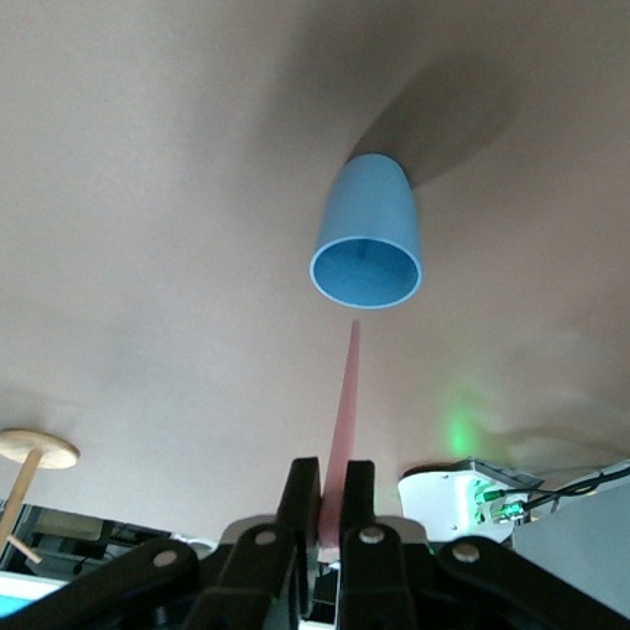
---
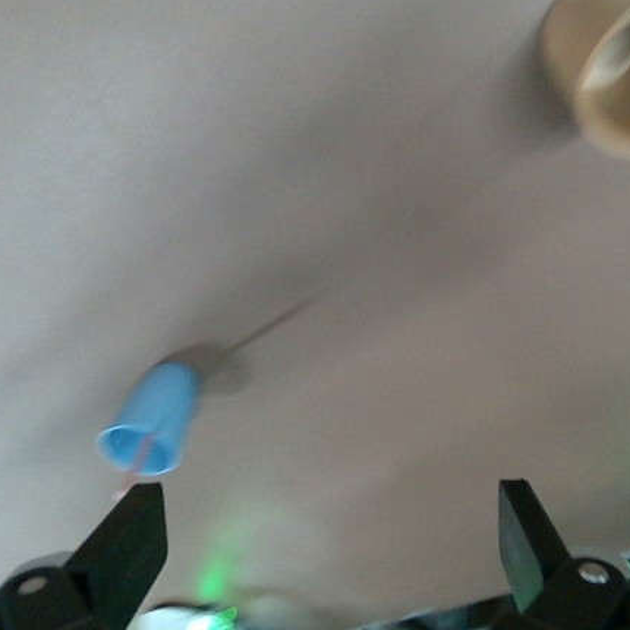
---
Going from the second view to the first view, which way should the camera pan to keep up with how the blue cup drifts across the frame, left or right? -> right
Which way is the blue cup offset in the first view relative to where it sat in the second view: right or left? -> right
